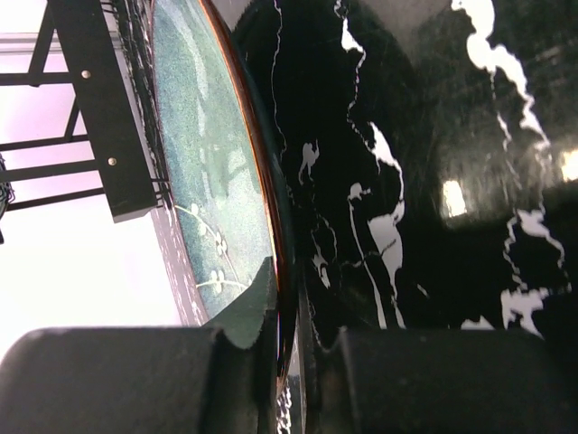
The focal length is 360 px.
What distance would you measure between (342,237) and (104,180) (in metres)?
0.333

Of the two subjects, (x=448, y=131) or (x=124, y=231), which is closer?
(x=448, y=131)

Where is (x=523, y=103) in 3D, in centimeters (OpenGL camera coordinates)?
(4.5, 2.3, -6.8)

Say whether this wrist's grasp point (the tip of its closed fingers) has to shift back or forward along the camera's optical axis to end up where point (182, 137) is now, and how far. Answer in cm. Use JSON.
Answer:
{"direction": "forward", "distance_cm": 7.6}

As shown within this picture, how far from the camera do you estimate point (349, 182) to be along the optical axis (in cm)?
12.2

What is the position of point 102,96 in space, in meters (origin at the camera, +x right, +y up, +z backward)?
(-0.205, 0.134, -0.378)

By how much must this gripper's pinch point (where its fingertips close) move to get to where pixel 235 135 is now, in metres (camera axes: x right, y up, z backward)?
(-0.025, 0.059, -0.016)

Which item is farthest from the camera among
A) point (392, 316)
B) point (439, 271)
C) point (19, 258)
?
point (19, 258)

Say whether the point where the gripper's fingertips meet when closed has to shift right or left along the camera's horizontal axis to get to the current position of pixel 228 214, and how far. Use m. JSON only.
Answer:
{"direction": "left", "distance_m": 0.034}

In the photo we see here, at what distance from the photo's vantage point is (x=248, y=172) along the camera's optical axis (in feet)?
0.534

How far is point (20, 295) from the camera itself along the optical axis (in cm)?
67.9

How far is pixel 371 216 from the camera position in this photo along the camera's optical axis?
0.116m

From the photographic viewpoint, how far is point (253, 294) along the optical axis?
0.103m

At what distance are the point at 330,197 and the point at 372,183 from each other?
1.00 inches

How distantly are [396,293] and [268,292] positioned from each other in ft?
0.139

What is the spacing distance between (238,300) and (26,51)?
0.857m

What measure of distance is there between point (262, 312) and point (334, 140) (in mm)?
65

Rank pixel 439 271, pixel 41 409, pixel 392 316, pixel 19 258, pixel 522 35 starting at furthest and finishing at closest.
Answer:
1. pixel 19 258
2. pixel 392 316
3. pixel 439 271
4. pixel 522 35
5. pixel 41 409

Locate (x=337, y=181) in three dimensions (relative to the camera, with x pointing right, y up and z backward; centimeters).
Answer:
(1.6, 1.4, -12.8)

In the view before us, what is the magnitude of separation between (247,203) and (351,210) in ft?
0.216

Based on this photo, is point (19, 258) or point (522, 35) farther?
point (19, 258)

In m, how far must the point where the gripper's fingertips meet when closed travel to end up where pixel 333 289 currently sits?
0.022

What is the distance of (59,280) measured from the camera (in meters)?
0.707

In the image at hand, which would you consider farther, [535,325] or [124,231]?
[124,231]

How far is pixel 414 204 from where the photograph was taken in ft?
0.324

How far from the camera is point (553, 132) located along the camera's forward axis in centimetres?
6.5

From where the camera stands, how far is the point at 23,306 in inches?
26.80
